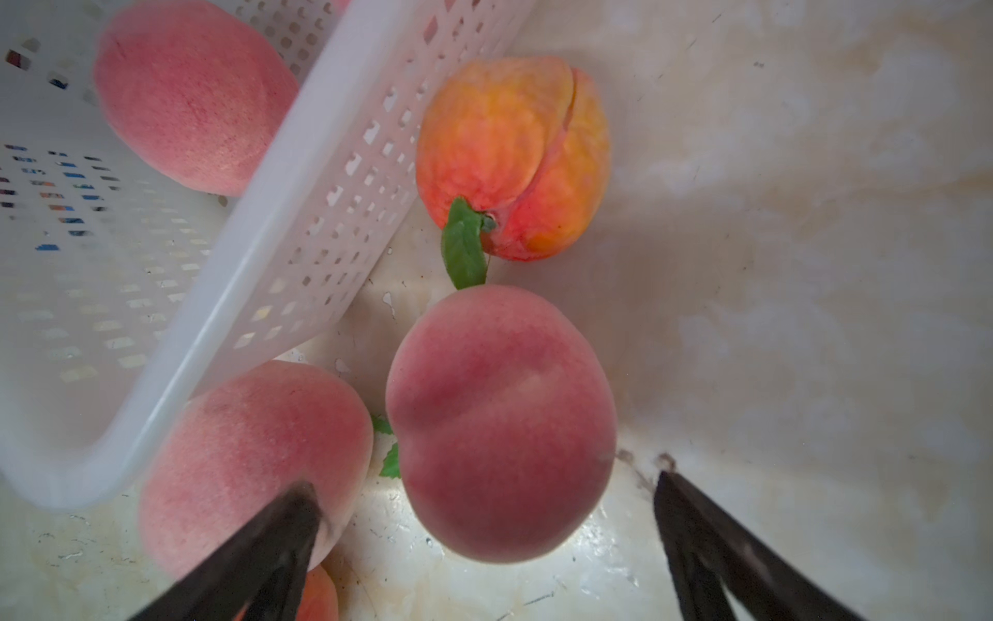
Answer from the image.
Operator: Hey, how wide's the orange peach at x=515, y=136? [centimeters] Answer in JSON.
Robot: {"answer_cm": 6.7}
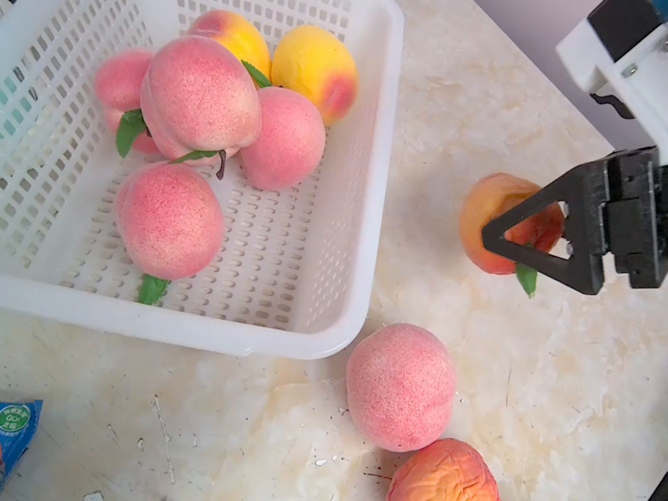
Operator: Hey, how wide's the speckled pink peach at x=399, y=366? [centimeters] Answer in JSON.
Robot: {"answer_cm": 7.2}
